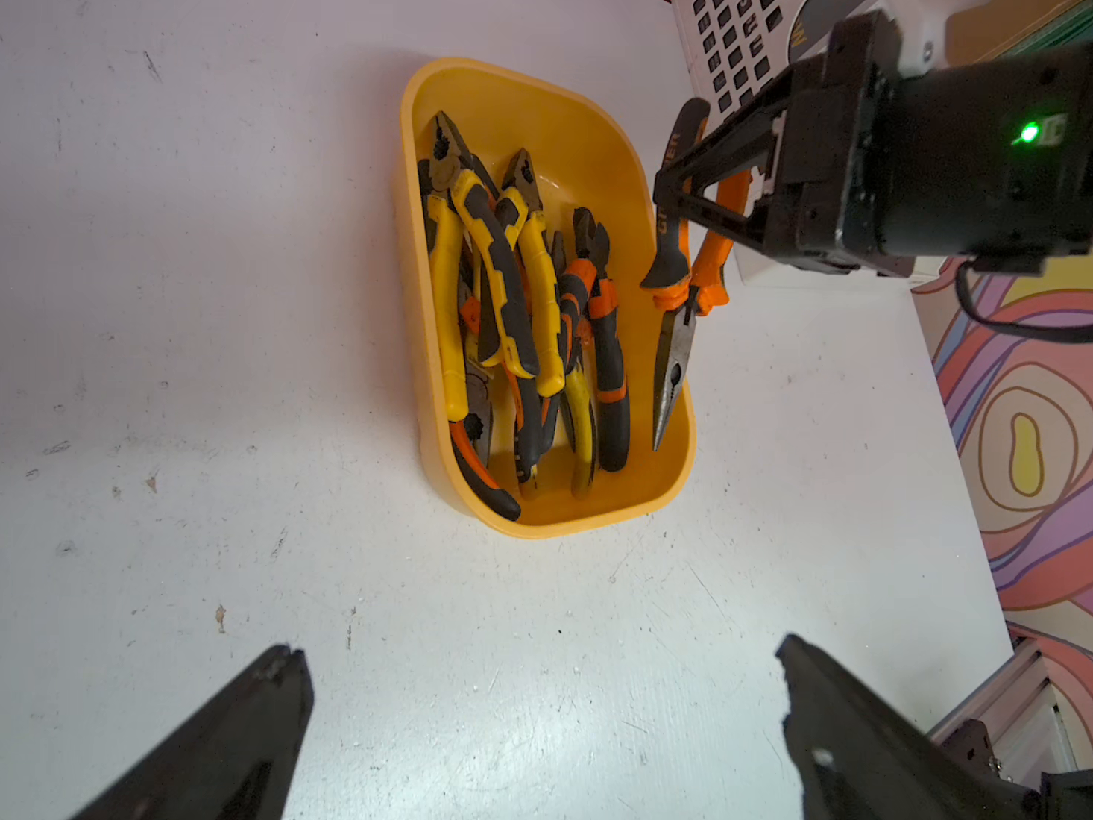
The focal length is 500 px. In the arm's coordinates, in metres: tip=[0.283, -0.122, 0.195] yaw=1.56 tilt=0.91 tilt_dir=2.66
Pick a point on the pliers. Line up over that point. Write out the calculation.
Pliers: at (687, 288)
Spot straight below the gripper: (351, 606)
Gap right in the picture ≈ 0.137 m
Gap up in the picture ≈ 0.150 m
Picture right, in the arm's axes = (cos(yaw), sin(yaw)) = (cos(1.56), sin(1.56)) = (0.011, 1.000)
Picture up, in the arm's axes = (-sin(yaw), cos(yaw)) = (-1.000, 0.011)
Move = gap right × picture right + gap up × picture up = 0.137 × (0.011, 1.000) + 0.150 × (-1.000, 0.011) = (-0.148, 0.139) m
Goal = tip + move = (0.283, -0.122) + (-0.148, 0.139) = (0.135, 0.017) m
Length of the move = √((-0.148)² + 0.139²) = 0.203 m
Lined up already (within 0.02 m)? 0.203 ≥ 0.02, so no
